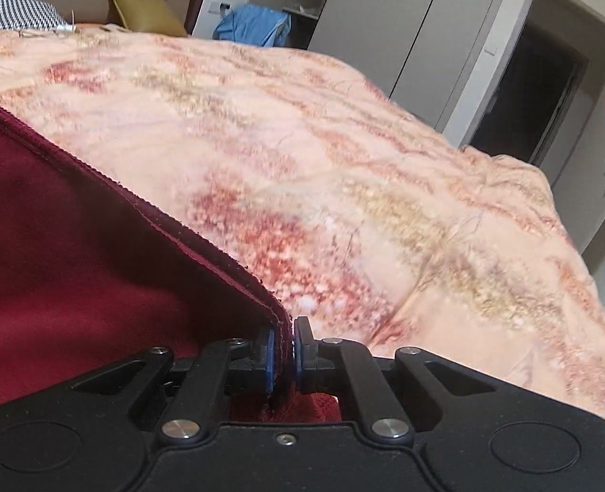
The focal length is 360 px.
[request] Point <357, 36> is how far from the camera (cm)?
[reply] 242.6 cm.
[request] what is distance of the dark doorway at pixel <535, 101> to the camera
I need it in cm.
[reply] 312.0 cm.
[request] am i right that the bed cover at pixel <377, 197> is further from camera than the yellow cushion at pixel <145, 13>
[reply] No.
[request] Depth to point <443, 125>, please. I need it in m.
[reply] 2.433 m.
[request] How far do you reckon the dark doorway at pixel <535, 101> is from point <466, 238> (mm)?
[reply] 3880 mm.
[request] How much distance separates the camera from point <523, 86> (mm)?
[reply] 3109 mm.
